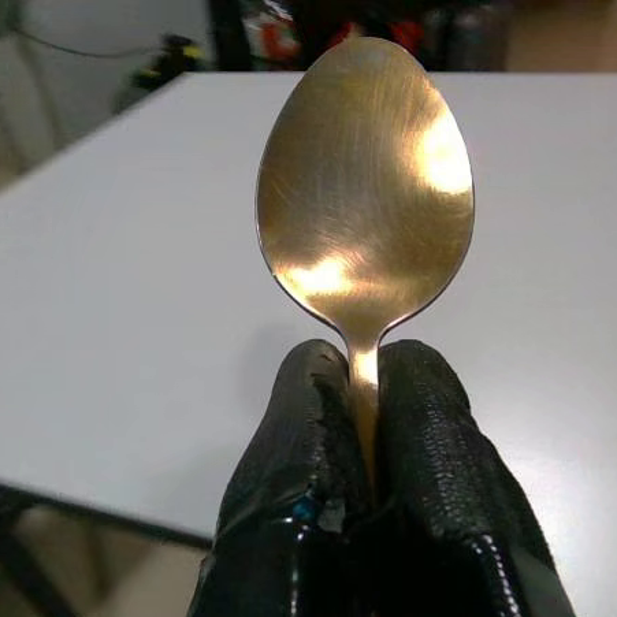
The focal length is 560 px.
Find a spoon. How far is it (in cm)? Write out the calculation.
Location: (364, 185)
Edge pixels: (258, 222), (441, 290)
Size in pixels = sqrt((441 - 258)**2 + (290 - 222)**2) = 195 px
Actual size ~ 4.0 cm
Distance from the camera = focal length * actual size / size in pixels = 560 * 4.0 / 195 = 11.5 cm
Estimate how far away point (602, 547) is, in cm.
20.0
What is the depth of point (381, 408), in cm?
9.0
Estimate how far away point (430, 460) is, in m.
0.066
